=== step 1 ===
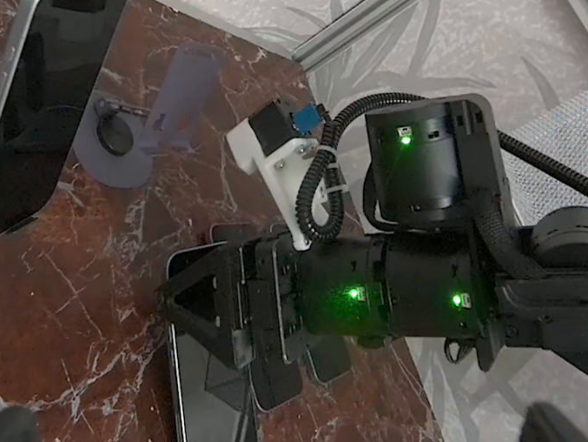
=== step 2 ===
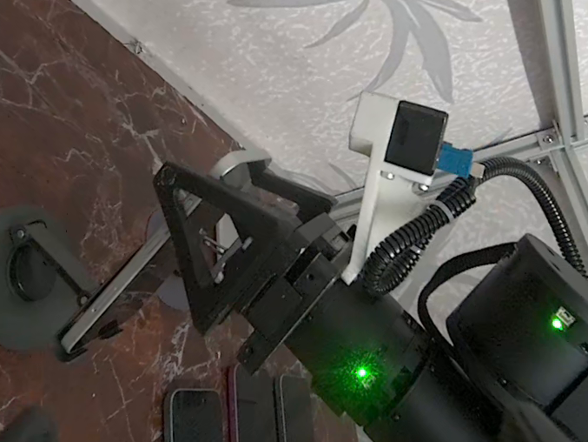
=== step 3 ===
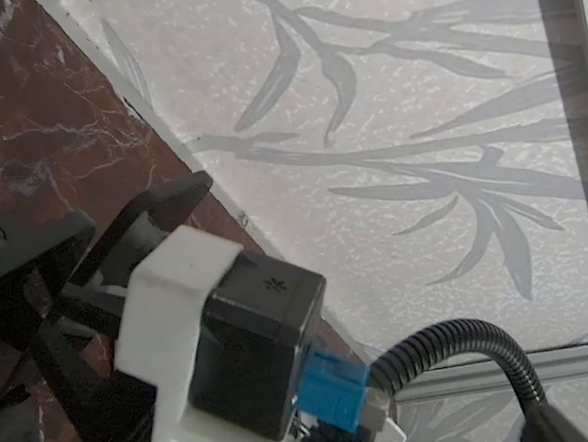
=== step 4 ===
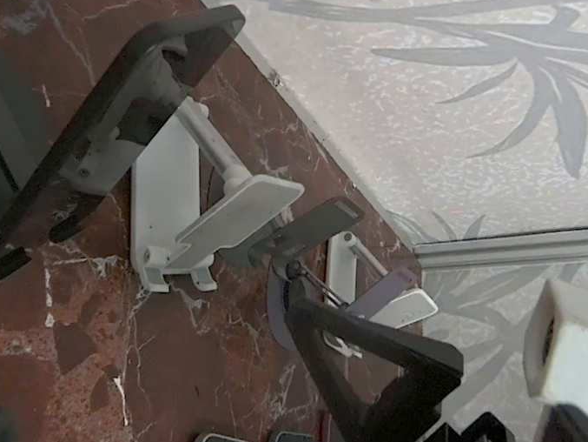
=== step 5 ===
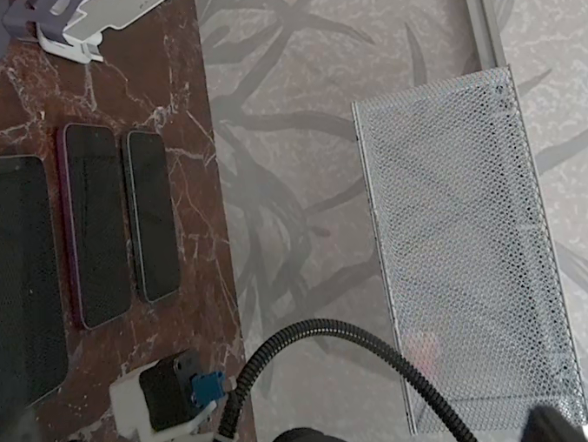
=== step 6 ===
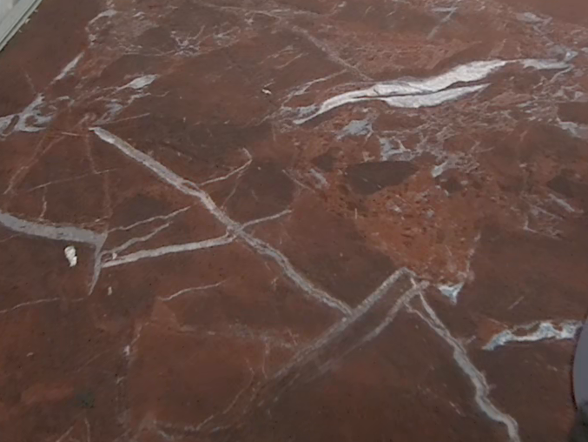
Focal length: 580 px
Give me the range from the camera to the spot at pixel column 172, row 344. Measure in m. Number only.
0.203
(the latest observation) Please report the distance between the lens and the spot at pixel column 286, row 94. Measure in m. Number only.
0.263
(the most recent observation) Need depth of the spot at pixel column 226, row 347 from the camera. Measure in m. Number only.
0.201
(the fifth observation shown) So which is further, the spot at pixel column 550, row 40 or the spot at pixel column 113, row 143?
spot at pixel column 550, row 40
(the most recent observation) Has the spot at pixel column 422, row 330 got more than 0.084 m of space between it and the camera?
Yes
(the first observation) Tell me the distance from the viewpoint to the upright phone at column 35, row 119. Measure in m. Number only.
0.282
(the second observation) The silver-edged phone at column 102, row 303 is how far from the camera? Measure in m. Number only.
0.330
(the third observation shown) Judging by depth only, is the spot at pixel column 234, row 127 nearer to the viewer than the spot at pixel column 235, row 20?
No
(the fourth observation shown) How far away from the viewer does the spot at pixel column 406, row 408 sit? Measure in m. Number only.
0.279
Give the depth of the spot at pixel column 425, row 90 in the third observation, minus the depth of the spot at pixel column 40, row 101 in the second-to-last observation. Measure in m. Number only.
0.116
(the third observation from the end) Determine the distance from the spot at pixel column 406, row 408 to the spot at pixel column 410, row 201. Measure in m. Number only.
0.607
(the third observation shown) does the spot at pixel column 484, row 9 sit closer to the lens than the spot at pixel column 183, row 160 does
Yes
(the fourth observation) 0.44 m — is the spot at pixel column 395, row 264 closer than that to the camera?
No
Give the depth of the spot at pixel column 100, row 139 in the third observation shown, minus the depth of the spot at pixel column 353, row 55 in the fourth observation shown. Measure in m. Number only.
-0.122
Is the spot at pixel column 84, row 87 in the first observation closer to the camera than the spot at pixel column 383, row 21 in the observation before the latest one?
Yes
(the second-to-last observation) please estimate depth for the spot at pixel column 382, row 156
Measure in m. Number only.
0.696
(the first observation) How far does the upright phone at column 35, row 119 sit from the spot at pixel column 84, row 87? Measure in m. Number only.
0.033
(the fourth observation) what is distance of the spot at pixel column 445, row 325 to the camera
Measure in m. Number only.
0.958
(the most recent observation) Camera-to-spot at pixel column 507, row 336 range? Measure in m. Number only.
0.194
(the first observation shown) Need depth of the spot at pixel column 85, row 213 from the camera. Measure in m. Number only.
0.422
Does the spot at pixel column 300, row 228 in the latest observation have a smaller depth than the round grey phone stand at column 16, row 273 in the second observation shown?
Yes
